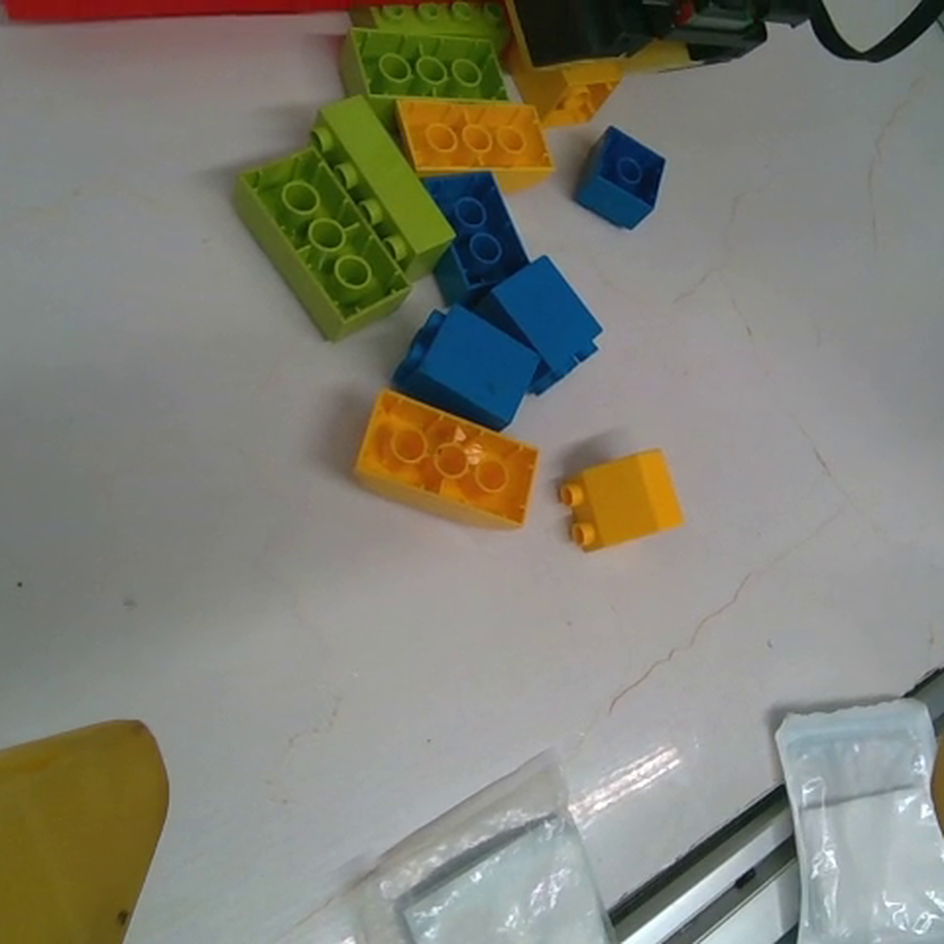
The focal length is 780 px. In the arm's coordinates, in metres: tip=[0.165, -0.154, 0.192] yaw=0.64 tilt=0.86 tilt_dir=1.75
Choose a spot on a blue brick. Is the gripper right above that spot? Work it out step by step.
Blue brick: pixel (465, 368)
Spot straight below the gripper: (293, 731)
Error right in the picture: about 0.044 m
Error up in the picture: about 0.122 m
Picture right, in the arm's axes = (cos(yaw), sin(yaw)) = (cos(0.64), sin(0.64)) = (0.802, 0.597)
Picture up, in the arm's axes = (-sin(yaw), cos(yaw)) = (-0.597, 0.802)
Move = error right * picture right + error up * picture up = 0.044 * (0.802, 0.597) + 0.122 * (-0.597, 0.802) = (-0.038, 0.124) m
Target = tip + move = (0.165, -0.154) + (-0.038, 0.124) = (0.127, -0.030) m
Length of the move = sqrt((-0.038)^2 + 0.124^2) = 0.130 m
Lined up (within 0.02 m)? 0.130 >= 0.02, so no
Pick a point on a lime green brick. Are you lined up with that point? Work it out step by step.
Lime green brick: pixel (294, 207)
Spot straight below the gripper: (293, 731)
Error right in the picture: about -0.016 m
Error up in the picture: about 0.183 m
Picture right, in the arm's axes = (cos(yaw), sin(yaw)) = (cos(0.64), sin(0.64)) = (0.802, 0.597)
Picture up, in the arm's axes = (-sin(yaw), cos(yaw)) = (-0.597, 0.802)
Move = error right * picture right + error up * picture up = -0.016 * (0.802, 0.597) + 0.183 * (-0.597, 0.802) = (-0.122, 0.137) m
Target = tip + move = (0.165, -0.154) + (-0.122, 0.137) = (0.043, -0.017) m
Length of the move = sqrt((-0.122)^2 + 0.137^2) = 0.183 m
Lined up (within 0.02 m)? 0.183 >= 0.02, so no
